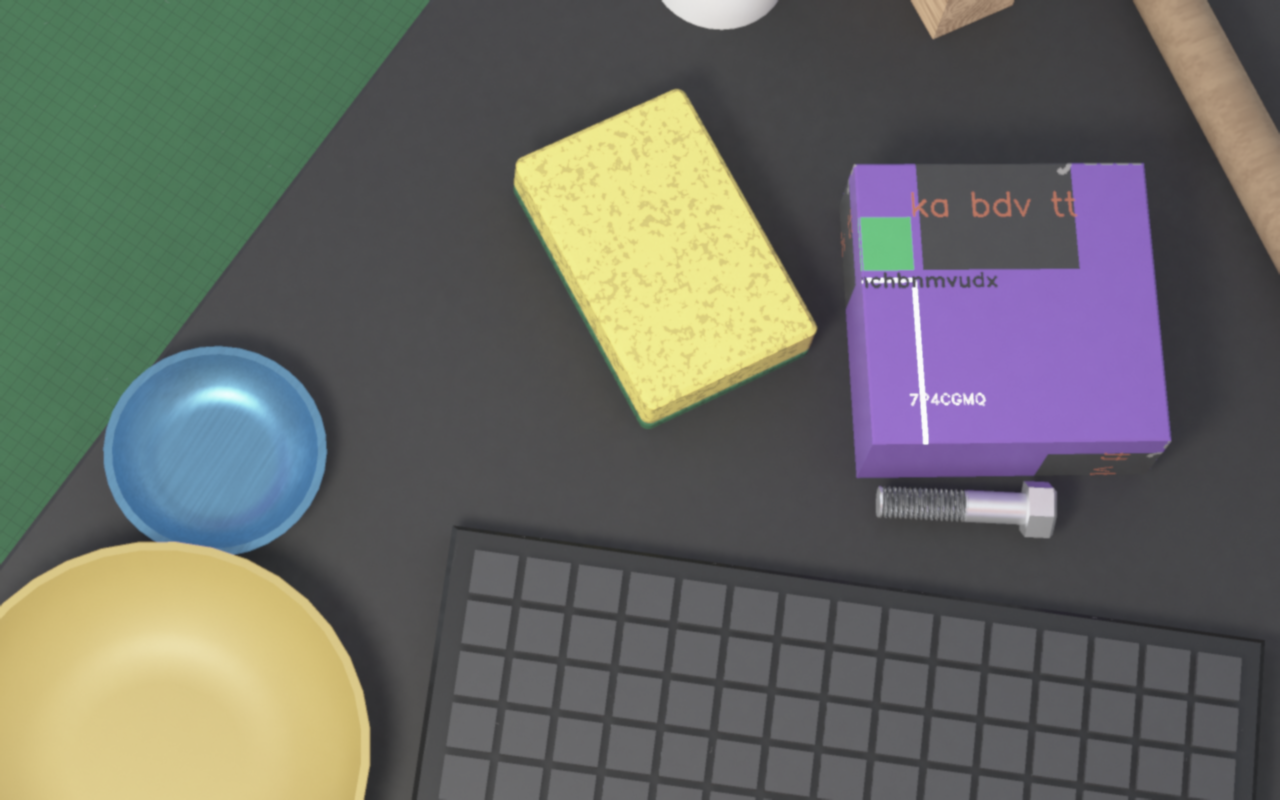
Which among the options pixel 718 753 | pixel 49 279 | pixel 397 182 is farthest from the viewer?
pixel 49 279

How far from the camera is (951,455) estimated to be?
1143mm

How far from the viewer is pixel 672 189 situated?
1169 millimetres

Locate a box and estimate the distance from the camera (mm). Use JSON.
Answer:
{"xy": [1002, 320], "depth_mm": 1146}

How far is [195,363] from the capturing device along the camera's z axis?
3.752 ft

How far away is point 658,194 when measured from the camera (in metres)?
1.168

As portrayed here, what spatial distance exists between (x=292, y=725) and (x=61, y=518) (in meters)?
0.117

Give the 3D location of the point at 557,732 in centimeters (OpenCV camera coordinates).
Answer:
(-2.9, 11.8, 110.7)

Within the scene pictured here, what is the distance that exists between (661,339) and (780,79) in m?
0.132

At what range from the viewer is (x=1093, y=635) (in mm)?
1138

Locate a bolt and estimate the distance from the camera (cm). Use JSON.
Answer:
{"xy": [976, 506], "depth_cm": 115.0}

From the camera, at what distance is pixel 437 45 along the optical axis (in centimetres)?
121.0

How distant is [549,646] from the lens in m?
1.117

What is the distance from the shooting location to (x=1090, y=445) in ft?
3.734

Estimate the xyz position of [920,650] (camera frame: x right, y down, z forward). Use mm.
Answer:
(101, 91, 1128)

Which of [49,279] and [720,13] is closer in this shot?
[720,13]

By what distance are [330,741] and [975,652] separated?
234mm

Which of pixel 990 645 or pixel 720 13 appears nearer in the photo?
pixel 990 645

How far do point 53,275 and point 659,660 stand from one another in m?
0.972
